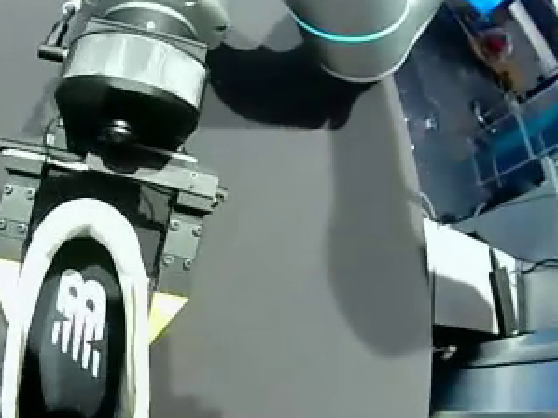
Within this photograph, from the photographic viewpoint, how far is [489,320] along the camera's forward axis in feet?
2.718

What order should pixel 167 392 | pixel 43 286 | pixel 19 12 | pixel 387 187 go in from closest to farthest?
pixel 43 286
pixel 167 392
pixel 19 12
pixel 387 187

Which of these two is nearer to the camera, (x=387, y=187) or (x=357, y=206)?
(x=357, y=206)

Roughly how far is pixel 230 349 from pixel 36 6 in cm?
38.4

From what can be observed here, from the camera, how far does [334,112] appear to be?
0.435m

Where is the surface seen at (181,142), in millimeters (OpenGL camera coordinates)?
(-48, 35, -199)

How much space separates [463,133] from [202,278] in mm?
2286

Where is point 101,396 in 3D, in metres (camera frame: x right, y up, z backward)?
(-0.096, -0.104, -0.186)

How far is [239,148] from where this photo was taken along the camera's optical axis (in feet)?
1.157

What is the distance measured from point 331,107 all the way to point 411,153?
0.122 metres

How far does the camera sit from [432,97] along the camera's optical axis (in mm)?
2108

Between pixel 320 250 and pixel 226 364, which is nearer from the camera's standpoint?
pixel 226 364

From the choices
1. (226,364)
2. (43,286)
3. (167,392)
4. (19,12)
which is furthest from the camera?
(19,12)

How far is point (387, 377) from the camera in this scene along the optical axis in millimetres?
343

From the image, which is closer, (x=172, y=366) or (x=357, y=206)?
(x=172, y=366)

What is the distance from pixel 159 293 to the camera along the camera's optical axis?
0.689 ft

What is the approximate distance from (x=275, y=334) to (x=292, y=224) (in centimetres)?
9.7

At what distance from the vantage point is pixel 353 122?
445 mm

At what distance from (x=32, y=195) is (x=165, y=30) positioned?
4.76 inches

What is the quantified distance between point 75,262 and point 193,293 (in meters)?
0.100

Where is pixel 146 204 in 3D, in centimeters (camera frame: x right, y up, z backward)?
(-10.0, 0.5, -29.0)

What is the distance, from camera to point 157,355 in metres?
0.251

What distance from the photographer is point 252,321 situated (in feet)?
0.972
